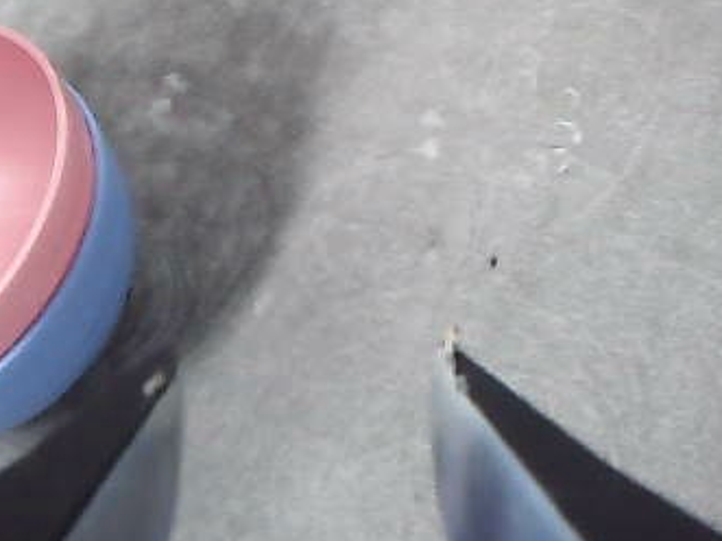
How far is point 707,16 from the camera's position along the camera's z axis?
36.4 cm

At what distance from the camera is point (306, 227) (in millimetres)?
374

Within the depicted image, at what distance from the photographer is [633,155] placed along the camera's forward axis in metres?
0.348

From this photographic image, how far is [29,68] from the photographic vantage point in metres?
0.346

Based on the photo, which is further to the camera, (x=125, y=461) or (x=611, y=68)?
(x=611, y=68)

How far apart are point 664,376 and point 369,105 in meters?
0.154

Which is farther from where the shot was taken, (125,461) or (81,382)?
(81,382)

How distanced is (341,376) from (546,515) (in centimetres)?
25.4

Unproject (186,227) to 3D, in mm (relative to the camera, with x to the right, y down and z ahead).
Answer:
(-70, -17, 391)

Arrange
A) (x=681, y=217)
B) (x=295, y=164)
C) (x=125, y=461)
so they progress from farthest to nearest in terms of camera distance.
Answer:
1. (x=295, y=164)
2. (x=681, y=217)
3. (x=125, y=461)

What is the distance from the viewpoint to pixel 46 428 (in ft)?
1.214

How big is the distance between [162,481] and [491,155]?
0.267 m

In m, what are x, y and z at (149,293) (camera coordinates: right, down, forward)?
(-0.083, 0.009, 0.382)

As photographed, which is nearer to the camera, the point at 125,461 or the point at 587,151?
the point at 125,461

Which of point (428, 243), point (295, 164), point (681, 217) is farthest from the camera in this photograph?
point (295, 164)

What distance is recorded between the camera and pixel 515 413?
112 mm

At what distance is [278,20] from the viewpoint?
427mm

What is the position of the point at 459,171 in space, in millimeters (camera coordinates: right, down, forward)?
(37, -37, 366)

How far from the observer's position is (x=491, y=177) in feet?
1.183

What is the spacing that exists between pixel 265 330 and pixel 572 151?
0.129m

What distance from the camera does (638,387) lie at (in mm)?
314

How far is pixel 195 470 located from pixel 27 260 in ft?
0.334

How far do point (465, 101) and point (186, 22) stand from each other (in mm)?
146
